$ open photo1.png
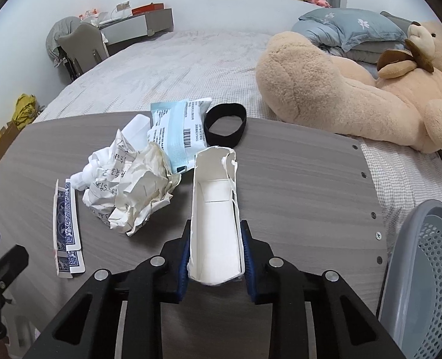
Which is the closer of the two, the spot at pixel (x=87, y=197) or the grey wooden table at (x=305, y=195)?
the spot at pixel (x=87, y=197)
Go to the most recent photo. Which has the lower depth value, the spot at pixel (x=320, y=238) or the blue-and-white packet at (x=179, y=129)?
the spot at pixel (x=320, y=238)
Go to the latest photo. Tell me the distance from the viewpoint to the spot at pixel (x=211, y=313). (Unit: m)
0.099m
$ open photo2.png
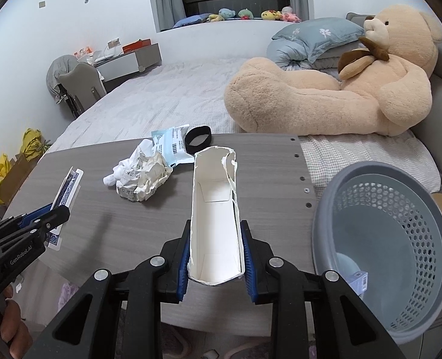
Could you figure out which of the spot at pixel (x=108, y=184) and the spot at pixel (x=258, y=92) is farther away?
the spot at pixel (x=258, y=92)
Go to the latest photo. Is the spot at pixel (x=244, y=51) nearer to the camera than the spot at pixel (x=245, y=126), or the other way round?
the spot at pixel (x=245, y=126)
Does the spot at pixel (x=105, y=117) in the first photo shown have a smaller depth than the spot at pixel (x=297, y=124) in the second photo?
yes
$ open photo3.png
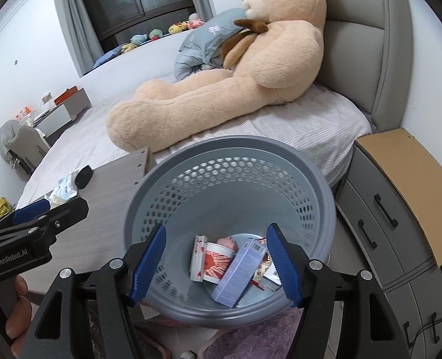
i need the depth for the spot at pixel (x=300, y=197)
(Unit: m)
0.247m
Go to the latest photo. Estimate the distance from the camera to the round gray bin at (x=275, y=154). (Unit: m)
0.263m
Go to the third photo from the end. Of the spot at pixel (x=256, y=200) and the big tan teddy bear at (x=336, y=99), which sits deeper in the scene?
the big tan teddy bear at (x=336, y=99)
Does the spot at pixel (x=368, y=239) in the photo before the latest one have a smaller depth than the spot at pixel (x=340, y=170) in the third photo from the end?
no
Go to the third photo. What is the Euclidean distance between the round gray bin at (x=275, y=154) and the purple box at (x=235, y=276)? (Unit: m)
0.237m
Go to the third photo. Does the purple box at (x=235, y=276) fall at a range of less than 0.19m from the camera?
no
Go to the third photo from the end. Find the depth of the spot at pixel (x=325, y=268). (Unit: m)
0.113m
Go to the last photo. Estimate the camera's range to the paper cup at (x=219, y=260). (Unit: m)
0.356m
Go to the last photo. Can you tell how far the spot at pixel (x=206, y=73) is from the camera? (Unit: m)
0.731m
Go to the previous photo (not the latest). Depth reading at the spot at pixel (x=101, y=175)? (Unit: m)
0.302m
